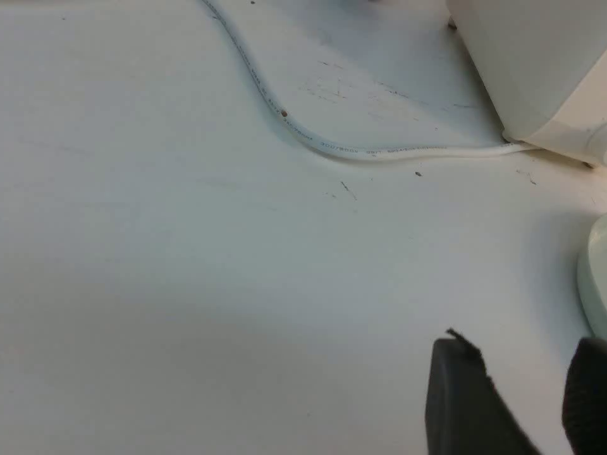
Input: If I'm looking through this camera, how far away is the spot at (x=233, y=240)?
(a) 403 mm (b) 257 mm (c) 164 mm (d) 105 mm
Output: b
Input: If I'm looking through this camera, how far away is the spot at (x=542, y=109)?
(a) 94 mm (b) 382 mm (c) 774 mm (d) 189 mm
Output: b
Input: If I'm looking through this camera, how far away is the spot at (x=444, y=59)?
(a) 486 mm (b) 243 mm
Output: a
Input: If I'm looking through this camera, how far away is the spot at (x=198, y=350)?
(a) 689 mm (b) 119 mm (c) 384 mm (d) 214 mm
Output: d
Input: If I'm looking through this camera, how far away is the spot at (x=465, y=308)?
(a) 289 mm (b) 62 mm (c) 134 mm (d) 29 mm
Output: a
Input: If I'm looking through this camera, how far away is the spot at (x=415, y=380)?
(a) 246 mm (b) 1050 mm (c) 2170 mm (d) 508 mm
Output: a
